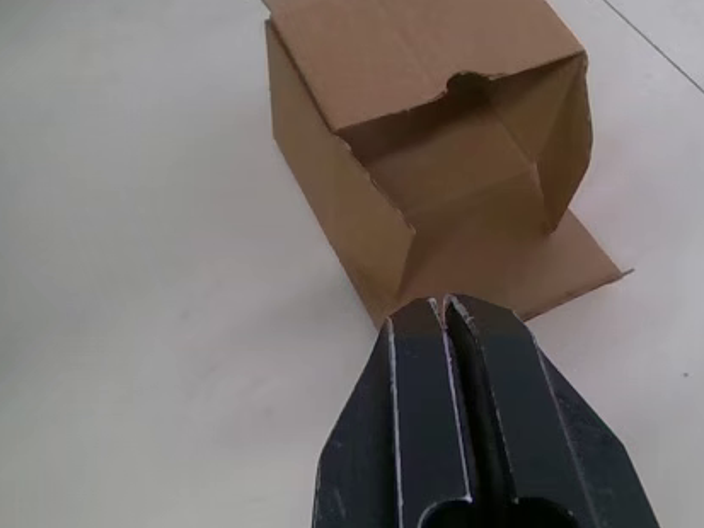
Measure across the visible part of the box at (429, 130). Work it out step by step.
Physical size ≈ 11.8 cm
Opposite edges: (295, 175), (584, 79)
Size in pixels = √((584 − 295)² + (175 − 79)²) = 305 px
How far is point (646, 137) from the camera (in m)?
0.302
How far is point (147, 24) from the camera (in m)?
0.324
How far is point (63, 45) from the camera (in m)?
0.316
